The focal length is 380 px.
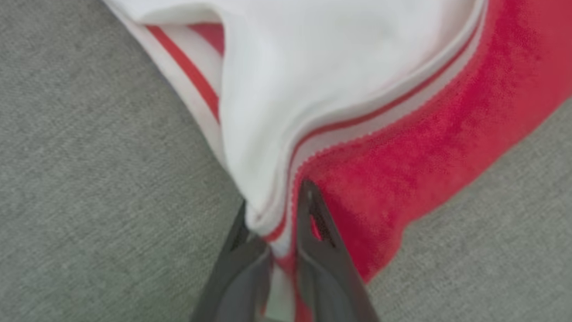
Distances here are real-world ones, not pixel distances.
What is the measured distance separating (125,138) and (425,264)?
0.339 feet

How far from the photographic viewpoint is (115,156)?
0.374 feet

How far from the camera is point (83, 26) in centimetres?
11.4

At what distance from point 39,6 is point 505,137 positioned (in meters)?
0.152

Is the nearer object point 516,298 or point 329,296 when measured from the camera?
point 329,296

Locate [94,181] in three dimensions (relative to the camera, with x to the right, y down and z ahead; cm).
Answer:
(-5.9, 0.6, 11.3)

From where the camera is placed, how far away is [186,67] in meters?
0.110

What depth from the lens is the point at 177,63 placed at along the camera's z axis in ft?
0.360

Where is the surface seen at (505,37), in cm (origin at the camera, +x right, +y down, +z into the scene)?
(6.8, -3.8, 12.0)

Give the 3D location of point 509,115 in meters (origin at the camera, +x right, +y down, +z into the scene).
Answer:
(0.070, -0.014, 0.121)

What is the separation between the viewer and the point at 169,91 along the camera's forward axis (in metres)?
0.116

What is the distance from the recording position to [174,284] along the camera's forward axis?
11.5 cm

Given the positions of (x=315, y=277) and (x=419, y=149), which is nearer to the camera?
(x=315, y=277)

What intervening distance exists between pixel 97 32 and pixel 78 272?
0.244ft

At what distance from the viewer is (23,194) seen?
111mm

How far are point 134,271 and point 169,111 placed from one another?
0.166 ft

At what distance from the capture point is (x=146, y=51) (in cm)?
11.6

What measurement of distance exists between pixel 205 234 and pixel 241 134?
0.129ft

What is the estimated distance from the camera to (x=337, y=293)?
0.069m

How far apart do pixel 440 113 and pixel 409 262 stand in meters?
0.048

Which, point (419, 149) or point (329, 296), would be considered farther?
point (419, 149)
